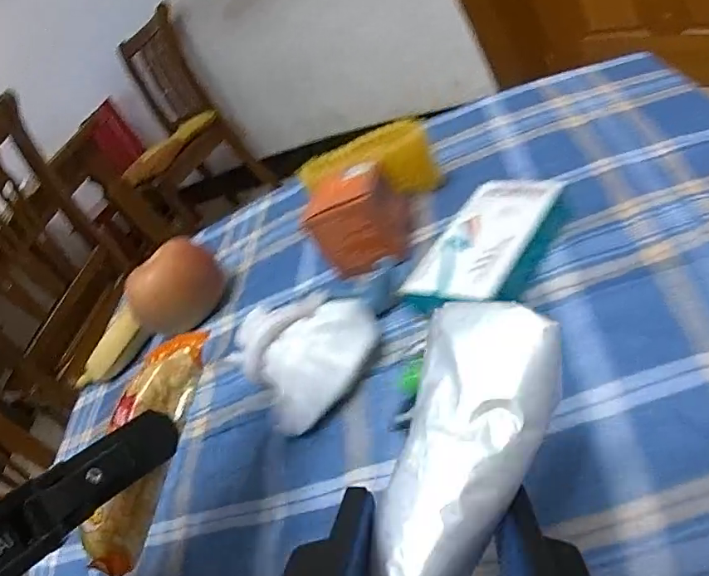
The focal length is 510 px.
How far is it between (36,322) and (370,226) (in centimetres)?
101.2

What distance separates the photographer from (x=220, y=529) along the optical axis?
222 millimetres

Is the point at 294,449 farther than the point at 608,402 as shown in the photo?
Yes

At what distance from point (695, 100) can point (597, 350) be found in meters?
0.222

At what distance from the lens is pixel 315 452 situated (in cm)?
22.4

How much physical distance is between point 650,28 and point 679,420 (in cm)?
147.6

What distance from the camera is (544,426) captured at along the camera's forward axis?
0.101 m

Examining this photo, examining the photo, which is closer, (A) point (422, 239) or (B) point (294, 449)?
(B) point (294, 449)

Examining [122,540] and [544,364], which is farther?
[122,540]

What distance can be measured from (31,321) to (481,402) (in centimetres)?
115.5

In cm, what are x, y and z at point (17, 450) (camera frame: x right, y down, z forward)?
(-88.9, 36.4, 106.1)

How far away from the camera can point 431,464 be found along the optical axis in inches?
4.07

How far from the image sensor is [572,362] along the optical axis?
0.186 m

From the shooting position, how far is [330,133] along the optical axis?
180.7cm

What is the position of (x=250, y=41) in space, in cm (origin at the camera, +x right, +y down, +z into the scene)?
(-38.2, -86.2, 160.9)

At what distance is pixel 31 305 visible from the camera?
37.06 inches

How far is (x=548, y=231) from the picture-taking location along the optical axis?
23.3cm

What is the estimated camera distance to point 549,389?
0.103 metres

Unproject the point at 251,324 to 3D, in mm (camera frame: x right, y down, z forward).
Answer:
(-55, 18, 266)

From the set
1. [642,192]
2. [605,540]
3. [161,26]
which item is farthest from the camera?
[161,26]

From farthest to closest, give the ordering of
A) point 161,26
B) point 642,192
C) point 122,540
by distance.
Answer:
point 161,26 > point 642,192 > point 122,540

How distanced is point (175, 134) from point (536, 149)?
5.703 feet

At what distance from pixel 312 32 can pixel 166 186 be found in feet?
2.219
